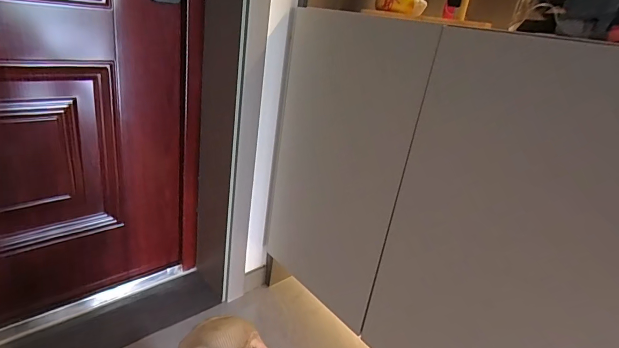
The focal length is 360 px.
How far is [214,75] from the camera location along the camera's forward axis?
94.6 cm

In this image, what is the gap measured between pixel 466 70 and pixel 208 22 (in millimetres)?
662

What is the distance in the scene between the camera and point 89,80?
0.821 metres

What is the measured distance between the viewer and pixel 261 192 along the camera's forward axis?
3.634 feet

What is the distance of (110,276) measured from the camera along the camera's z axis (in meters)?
1.077

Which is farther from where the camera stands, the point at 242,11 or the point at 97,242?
the point at 97,242

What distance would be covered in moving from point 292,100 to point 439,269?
57.0 centimetres

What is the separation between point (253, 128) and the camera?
3.172 feet

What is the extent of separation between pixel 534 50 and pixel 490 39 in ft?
0.262

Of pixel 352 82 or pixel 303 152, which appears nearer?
pixel 352 82

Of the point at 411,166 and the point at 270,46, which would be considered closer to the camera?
the point at 411,166

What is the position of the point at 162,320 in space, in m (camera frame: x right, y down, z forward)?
(-0.444, 0.437, 1.064)

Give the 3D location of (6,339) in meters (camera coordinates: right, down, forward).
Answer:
(-0.811, 0.440, 0.922)

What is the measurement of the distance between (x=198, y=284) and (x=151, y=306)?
156mm

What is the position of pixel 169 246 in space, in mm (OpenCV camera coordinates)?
(-479, 245, 1197)

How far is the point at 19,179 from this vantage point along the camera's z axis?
2.691 feet

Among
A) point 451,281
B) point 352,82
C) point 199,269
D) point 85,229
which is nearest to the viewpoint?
point 451,281

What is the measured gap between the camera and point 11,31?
2.287ft

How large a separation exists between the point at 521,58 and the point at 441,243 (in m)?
0.372

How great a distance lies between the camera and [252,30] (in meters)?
0.832

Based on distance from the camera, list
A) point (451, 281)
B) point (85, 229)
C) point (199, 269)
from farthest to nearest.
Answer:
1. point (199, 269)
2. point (85, 229)
3. point (451, 281)

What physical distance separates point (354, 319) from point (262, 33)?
763 mm

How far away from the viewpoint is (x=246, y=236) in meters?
1.109
